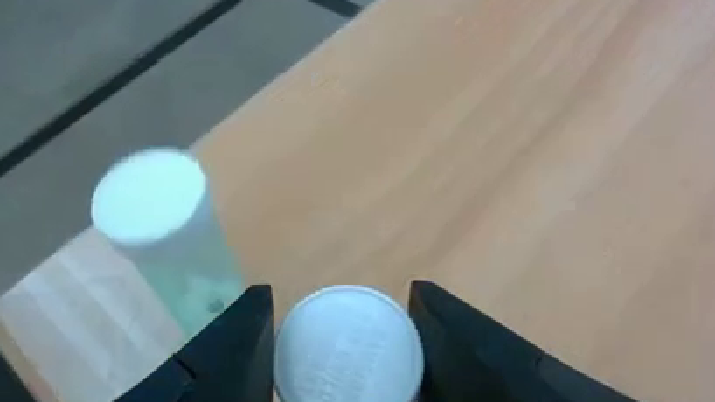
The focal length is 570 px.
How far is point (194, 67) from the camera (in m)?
1.688
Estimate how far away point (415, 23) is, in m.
0.229
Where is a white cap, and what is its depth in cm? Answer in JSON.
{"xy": [347, 341], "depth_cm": 9.2}
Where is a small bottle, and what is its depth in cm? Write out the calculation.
Location: (152, 214)
Edges: (137, 264), (210, 202)
Apparent size = √((210 − 137)² + (264 − 202)²) = 96 px
True size ≈ 2.1 cm
Distance = focal length × true size ÷ apparent size = 570 × 2.1 ÷ 96 = 12.5 cm
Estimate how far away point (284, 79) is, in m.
0.224
